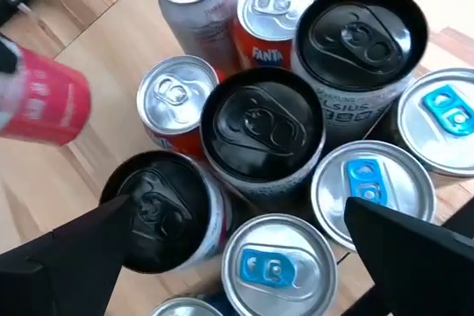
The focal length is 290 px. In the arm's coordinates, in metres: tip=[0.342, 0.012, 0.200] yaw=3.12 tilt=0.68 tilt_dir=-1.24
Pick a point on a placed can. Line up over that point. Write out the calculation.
Placed can: pixel (279, 268)
Where the gripper would land: (259, 213)
Offset right in the picture ≈ 0.008 m
Offset up in the picture ≈ -0.026 m
Picture right, in the arm's axes = (cos(yaw), sin(yaw)) = (cos(3.12), sin(3.12)) = (-1.000, 0.022)
Picture up, in the arm's axes = (-sin(yaw), cos(yaw)) = (-0.022, -1.000)
Move = offset right · picture right + offset up · picture up = 0.008 · (-1.000, 0.022) + (-0.026) · (-0.022, -1.000) = (-0.007, 0.026) m
Goal = tip + move = (0.342, 0.012) + (-0.007, 0.026) = (0.335, 0.038) m
Length of the move = √((-0.007)² + 0.026²) = 0.027 m
Lined up before the move (within 0.02 m)? 0.027 ≥ 0.02, so no
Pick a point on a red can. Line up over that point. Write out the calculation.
Red can: pixel (265, 22)
Where the gripper would land: (259, 213)
Offset right in the picture ≈ 0.006 m
Offset up in the picture ≈ 0.118 m
Picture right, in the arm's axes = (cos(yaw), sin(yaw)) = (cos(3.12), sin(3.12)) = (-1.000, 0.022)
Picture up, in the arm's axes = (-sin(yaw), cos(yaw)) = (-0.022, -1.000)
Move = offset right · picture right + offset up · picture up = 0.006 · (-1.000, 0.022) + 0.118 · (-0.022, -1.000) = (-0.009, -0.118) m
Goal = tip + move = (0.342, 0.012) + (-0.009, -0.118) = (0.333, -0.106) m
Length of the move = √((-0.009)² + (-0.118)²) = 0.118 m
Lined up before the move (within 0.02 m)? 0.118 ≥ 0.02, so no
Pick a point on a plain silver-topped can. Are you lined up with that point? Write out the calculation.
Plain silver-topped can: pixel (443, 114)
Where the gripper would land: (259, 213)
Offset right in the picture ≈ 0.087 m
Offset up in the picture ≈ 0.044 m
Picture right, in the arm's axes = (cos(yaw), sin(yaw)) = (cos(3.12), sin(3.12)) = (-1.000, 0.022)
Picture up, in the arm's axes = (-sin(yaw), cos(yaw)) = (-0.022, -1.000)
Move = offset right · picture right + offset up · picture up = 0.087 · (-1.000, 0.022) + 0.044 · (-0.022, -1.000) = (-0.088, -0.042) m
Goal = tip + move = (0.342, 0.012) + (-0.088, -0.042) = (0.254, -0.030) m
Length of the move = √((-0.088)² + (-0.042)²) = 0.098 m
Lined up (within 0.02 m)? 0.098 ≥ 0.02, so no
